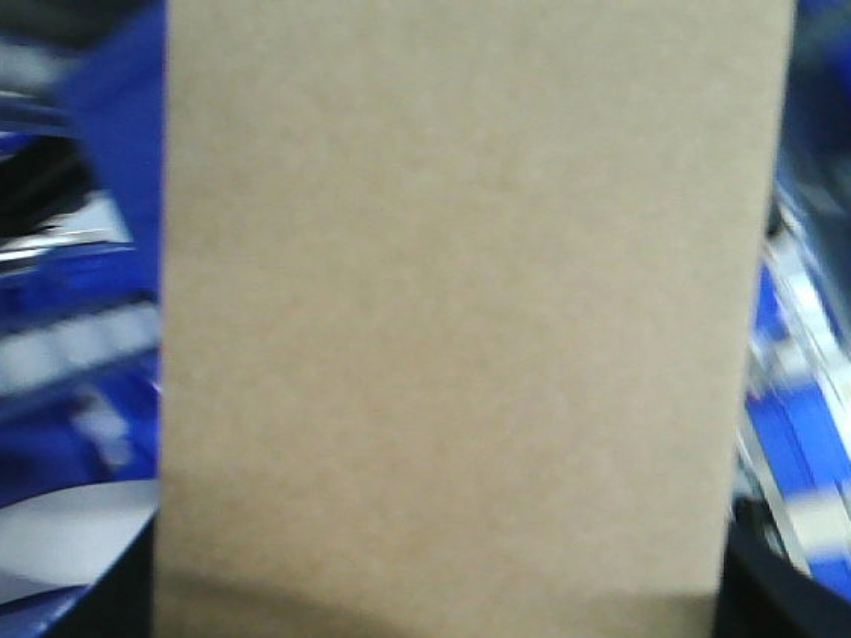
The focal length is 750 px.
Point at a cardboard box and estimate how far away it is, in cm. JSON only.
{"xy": [462, 350], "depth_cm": 8.4}
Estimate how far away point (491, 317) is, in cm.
8.3
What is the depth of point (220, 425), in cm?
9.0
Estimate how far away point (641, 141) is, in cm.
7.8
